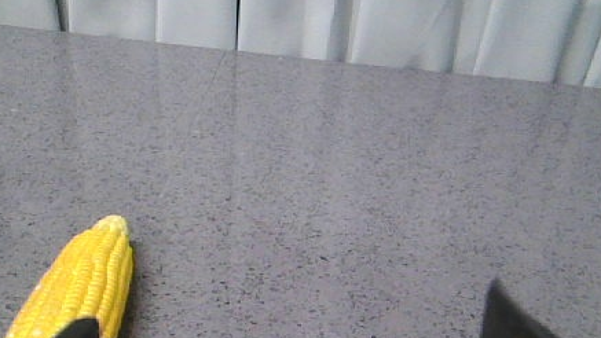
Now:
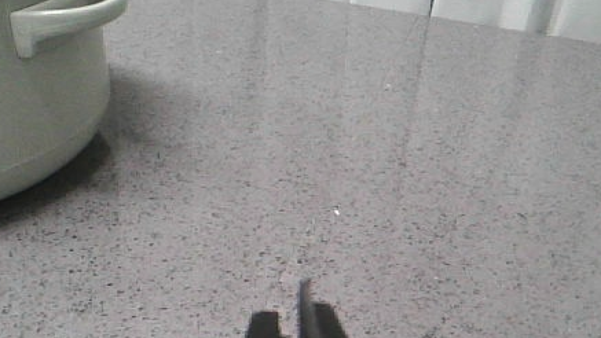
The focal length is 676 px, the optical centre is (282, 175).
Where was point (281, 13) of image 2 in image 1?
[83, 58]
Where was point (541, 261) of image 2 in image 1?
[341, 305]
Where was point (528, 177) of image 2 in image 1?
[330, 216]
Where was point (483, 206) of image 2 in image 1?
[288, 254]
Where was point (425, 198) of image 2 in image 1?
[233, 253]
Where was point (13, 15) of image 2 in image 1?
out of view
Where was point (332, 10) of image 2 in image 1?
[137, 50]
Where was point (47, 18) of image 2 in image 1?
out of view
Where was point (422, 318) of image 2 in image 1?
out of view
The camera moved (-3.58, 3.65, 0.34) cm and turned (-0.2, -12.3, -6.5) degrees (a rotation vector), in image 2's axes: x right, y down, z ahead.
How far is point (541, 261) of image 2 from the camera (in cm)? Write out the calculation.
Match in image 1: (341, 305)
Lens distortion: small
Corrected for the turn = (341, 305) rotated by (0.2, 12.3, 6.5) degrees = (476, 322)
Disparity in x = 476 − 541 = -65 px
Pixels from centre = 476 − 282 = 194 px
Depth = (focal length × move right − pixels from centre × move ahead) ÷ disparity = (676 × (-3.58) − 194 × 0.34) ÷ (-65) = (-2420.08 − 65.96) ÷ (-65) = -2486.04 ÷ (-65) = 38.2 cm
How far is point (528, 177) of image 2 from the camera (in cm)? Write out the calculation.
Match in image 1: (330, 216)
Lens distortion: small
Corrected for the turn = (330, 216) rotated by (0.2, 12.3, 6.5) degrees = (475, 229)
Disparity in x = 475 − 528 = -53 px
Pixels from centre = 475 − 282 = 193 px
Depth = (focal length × move right − pixels from centre × move ahead) ÷ disparity = (676 × (-3.58) − 193 × 0.34) ÷ (-53) = (-2420.08 − 65.62) ÷ (-53) = -2485.7 ÷ (-53) = 46.9 cm
